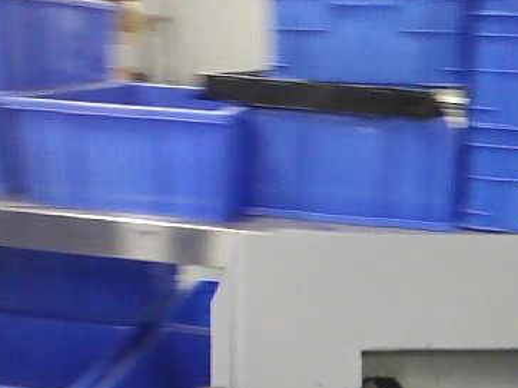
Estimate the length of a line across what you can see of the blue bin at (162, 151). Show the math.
Real size ≈ 34.3 cm
Endpoints: (13, 139), (244, 158)
Apparent size = √((244 − 13)² + (158 − 139)²) = 232 px
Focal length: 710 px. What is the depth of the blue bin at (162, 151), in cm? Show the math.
Depth = focal length × real size ÷ apparent size = 710 × 34.3 ÷ 232 = 105.0 cm
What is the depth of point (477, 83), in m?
0.962
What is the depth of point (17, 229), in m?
1.019
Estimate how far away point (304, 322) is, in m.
0.118
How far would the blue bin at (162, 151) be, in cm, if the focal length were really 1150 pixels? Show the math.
Depth = focal length × real size ÷ apparent size = 1150 × 34.3 ÷ 232 = 170.0 cm
